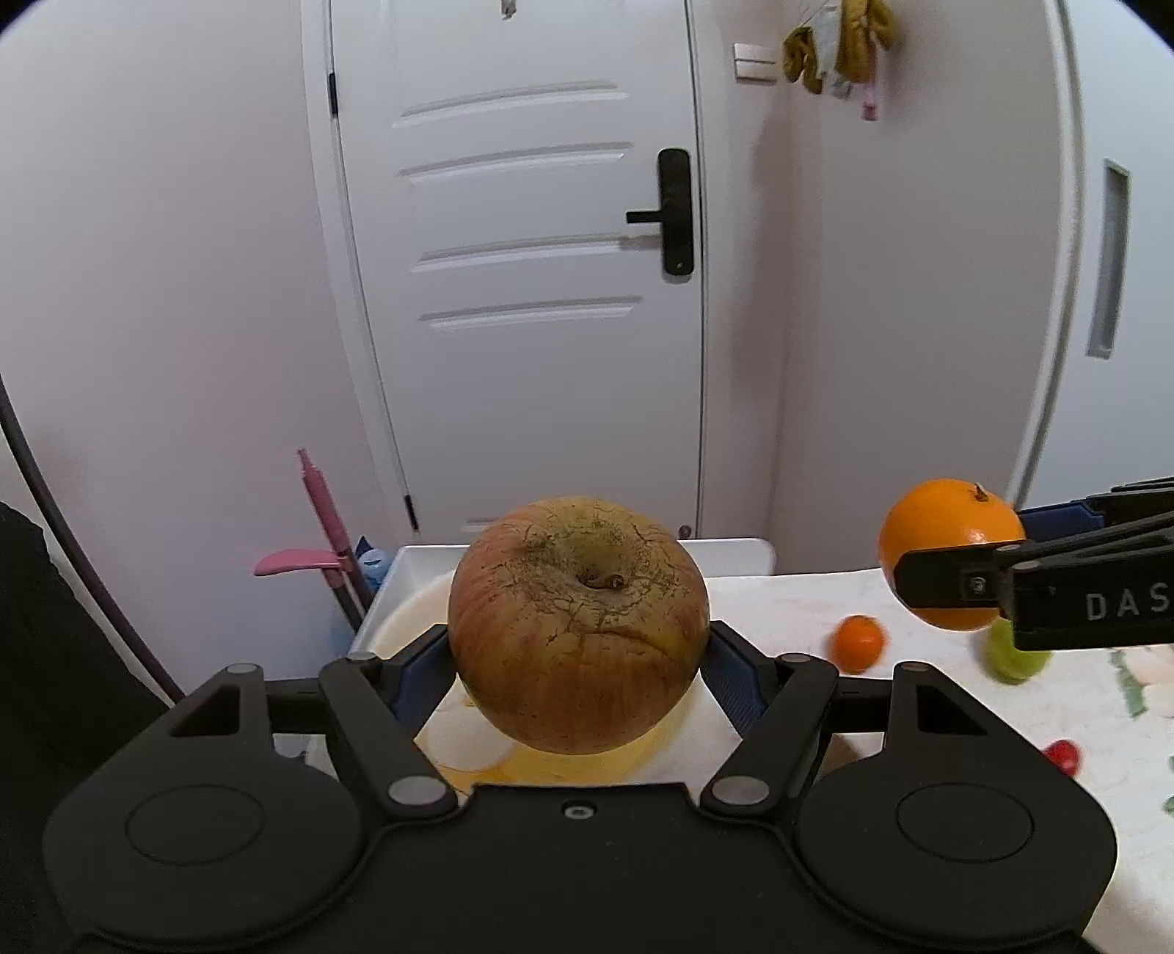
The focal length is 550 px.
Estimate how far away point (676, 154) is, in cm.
91.9
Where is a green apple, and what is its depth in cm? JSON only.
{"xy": [1012, 664], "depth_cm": 26.5}
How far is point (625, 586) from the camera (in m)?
0.129
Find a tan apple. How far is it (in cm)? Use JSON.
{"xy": [577, 604], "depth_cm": 12.0}
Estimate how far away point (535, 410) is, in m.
1.266
